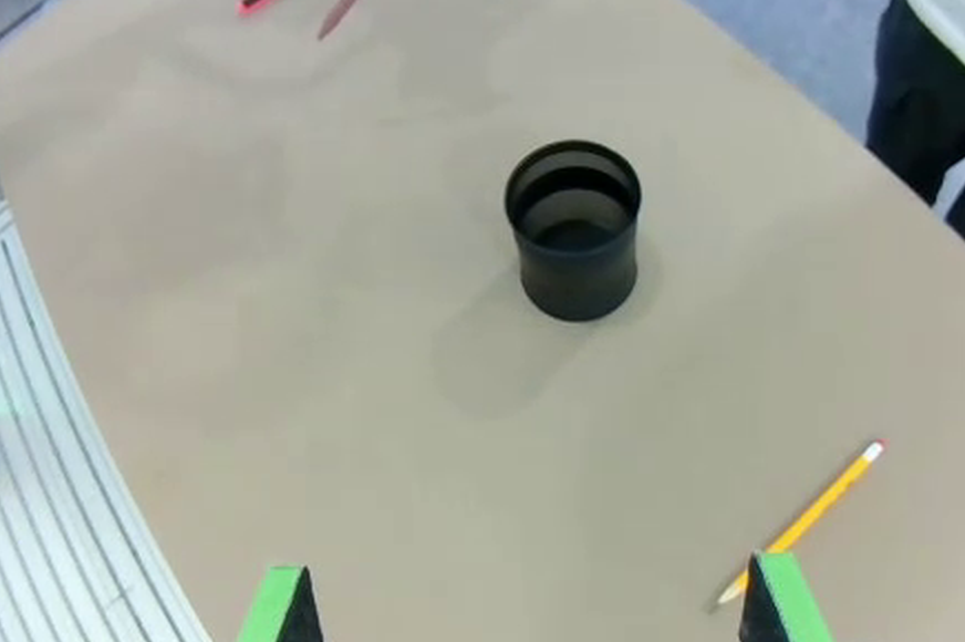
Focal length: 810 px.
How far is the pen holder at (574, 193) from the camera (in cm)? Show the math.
Physical size ~ 12.0 cm
Edge pixels: (573, 140), (573, 319)
Size in pixels = 319 - 140 = 179 px
Distance from the camera = focal length * physical size / size in pixels = 810 * 12.0 / 179 = 54.3 cm
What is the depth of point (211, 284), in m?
0.595
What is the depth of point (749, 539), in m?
0.485
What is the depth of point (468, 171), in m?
0.607
